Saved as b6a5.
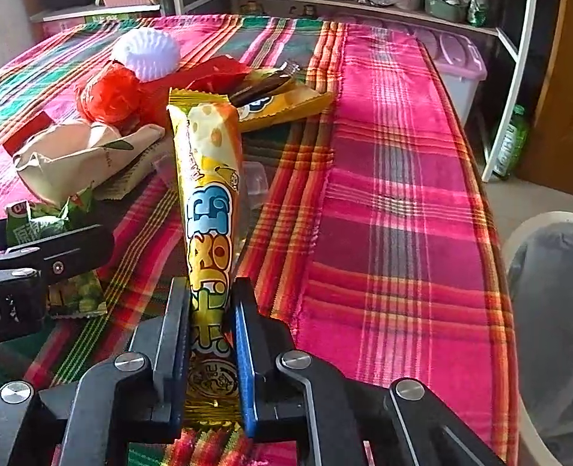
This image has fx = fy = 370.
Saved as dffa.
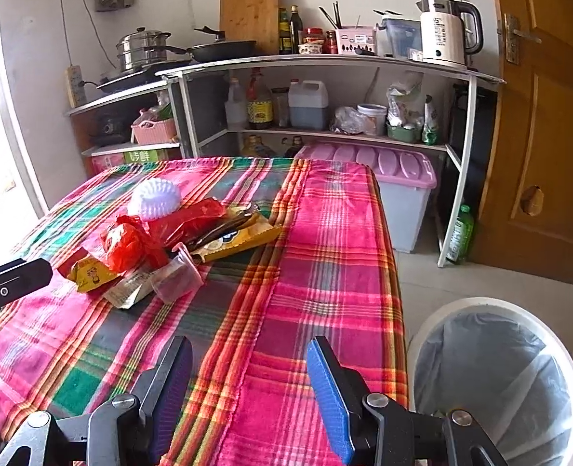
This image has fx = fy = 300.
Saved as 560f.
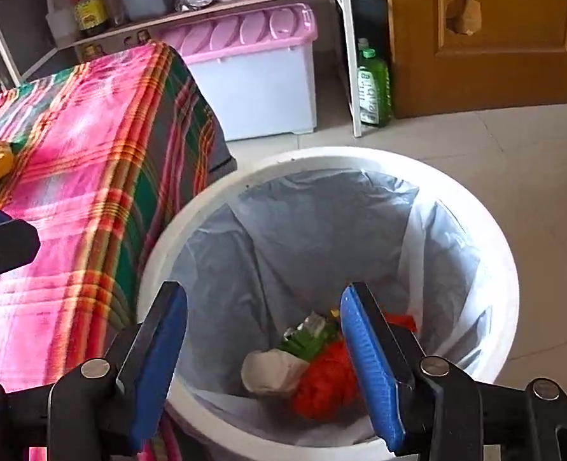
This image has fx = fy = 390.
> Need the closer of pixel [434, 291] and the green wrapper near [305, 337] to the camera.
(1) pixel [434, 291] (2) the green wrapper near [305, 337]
(1) pixel [434, 291]
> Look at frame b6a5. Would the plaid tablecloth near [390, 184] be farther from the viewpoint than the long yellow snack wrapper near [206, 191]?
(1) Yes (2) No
(1) Yes
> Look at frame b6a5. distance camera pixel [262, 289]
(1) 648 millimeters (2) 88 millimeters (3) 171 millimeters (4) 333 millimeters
(3) 171 millimeters
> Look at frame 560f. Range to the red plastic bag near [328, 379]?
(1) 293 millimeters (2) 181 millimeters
(1) 293 millimeters
